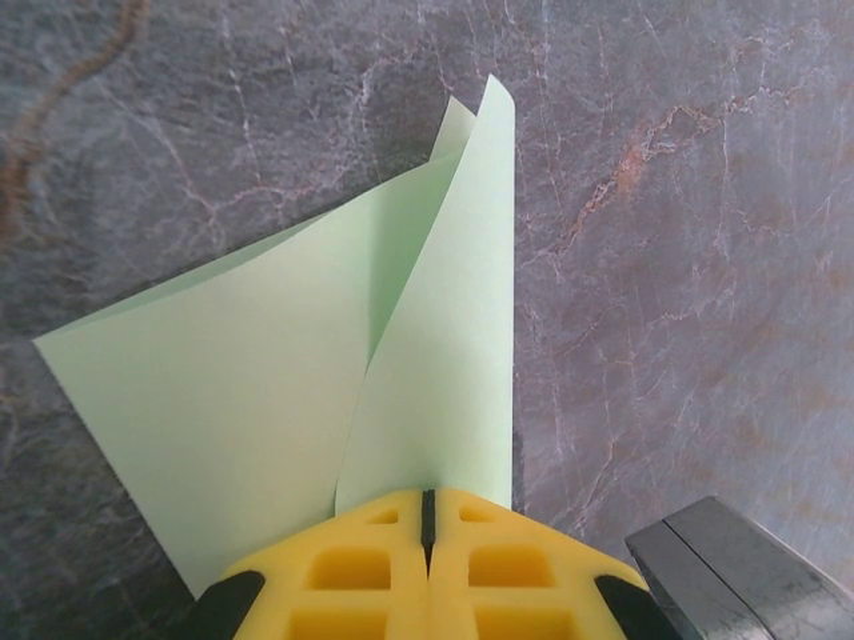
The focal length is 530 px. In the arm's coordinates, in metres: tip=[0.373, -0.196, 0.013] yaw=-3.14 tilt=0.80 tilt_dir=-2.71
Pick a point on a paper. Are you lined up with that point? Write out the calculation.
Paper: pixel (336, 354)
Going straight down, the gripper lands at: (416, 509)
Error right in the picture ≈ -0.017 m
Error up in the picture ≈ 0.032 m
Picture right, in the arm's axes = (cos(yaw), sin(yaw)) = (cos(-3.14), sin(-3.14)) = (-1.000, -0.002)
Picture up, in the arm's axes = (-sin(yaw), cos(yaw)) = (0.002, -1.000)
Move = error right × picture right + error up × picture up = -0.017 × (-1.000, -0.002) + 0.032 × (0.002, -1.000) = (0.017, -0.032) m
New position = tip + move = (0.373, -0.196) + (0.017, -0.032) = (0.390, -0.228) m
Length of the move = √(0.017² + (-0.032)²) = 0.036 m
Lined up (within 0.02 m)? 0.036 ≥ 0.02, so no
